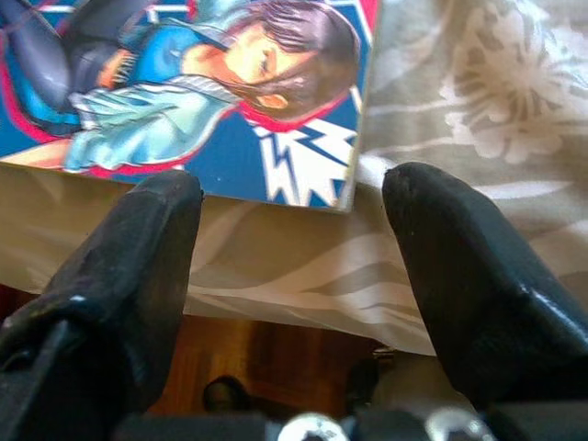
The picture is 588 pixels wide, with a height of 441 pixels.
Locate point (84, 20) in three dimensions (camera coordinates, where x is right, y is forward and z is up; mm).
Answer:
(-89, 156, 83)

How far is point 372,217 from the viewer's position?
13.9 centimetres

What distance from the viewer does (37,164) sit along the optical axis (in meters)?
0.147

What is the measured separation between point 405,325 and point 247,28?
13.3cm

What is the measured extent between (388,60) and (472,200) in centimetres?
8.7

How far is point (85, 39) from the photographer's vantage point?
0.154 metres

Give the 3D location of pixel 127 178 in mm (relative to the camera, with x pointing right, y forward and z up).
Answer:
(-63, 140, 14)

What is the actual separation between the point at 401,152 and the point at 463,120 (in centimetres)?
2.3

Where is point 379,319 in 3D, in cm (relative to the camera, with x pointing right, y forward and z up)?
(3.6, 15.3, -4.3)

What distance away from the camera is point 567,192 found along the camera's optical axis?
118 mm

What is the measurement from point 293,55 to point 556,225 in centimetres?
10.7

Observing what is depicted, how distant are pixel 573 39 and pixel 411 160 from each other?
63mm

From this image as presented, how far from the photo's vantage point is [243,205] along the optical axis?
144 millimetres

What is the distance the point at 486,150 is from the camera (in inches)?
4.98

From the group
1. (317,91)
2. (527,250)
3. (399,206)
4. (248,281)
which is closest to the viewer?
(527,250)

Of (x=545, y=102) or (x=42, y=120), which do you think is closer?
(x=545, y=102)

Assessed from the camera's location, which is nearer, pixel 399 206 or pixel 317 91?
pixel 399 206

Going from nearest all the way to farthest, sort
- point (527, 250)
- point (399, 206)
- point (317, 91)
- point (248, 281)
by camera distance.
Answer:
point (527, 250) → point (399, 206) → point (317, 91) → point (248, 281)

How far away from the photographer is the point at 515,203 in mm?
124

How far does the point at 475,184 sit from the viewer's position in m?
0.128

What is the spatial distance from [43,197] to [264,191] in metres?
0.112

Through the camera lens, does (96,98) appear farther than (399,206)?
Yes

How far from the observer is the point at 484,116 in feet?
0.416
